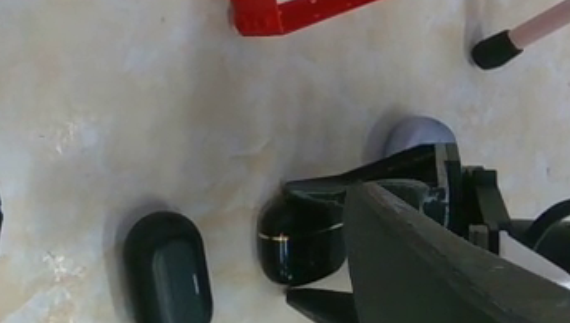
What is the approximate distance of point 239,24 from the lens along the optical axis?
351mm

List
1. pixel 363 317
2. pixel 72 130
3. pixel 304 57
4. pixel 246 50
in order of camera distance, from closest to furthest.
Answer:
pixel 363 317, pixel 72 130, pixel 246 50, pixel 304 57

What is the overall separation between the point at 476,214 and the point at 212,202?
0.406ft

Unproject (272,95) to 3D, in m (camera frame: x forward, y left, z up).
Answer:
(0.378, 0.008, 0.035)

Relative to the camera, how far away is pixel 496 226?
0.298 meters

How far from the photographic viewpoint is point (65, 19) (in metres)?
0.298

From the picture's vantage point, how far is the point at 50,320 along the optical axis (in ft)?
1.026

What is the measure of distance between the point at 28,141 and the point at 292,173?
150mm

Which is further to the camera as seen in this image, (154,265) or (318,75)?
(318,75)

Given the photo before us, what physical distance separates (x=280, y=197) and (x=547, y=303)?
0.294 meters

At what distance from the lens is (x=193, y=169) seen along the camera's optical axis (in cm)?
35.2

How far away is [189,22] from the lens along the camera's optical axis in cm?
33.9

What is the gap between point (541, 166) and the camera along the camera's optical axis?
54.3cm

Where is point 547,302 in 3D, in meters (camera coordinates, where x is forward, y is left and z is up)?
(0.093, -0.031, -0.017)

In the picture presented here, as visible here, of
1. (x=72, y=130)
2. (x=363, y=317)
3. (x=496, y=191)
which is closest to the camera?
(x=363, y=317)

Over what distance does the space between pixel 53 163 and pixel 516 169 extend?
33.8cm

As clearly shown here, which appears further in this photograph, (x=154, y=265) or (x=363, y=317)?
(x=154, y=265)

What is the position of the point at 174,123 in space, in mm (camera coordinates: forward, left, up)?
(341, 54, 18)

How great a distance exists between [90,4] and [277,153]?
131mm

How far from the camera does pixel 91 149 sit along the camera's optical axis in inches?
12.39

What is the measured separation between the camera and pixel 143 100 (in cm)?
32.8

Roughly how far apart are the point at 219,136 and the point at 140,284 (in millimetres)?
84

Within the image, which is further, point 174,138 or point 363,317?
point 174,138
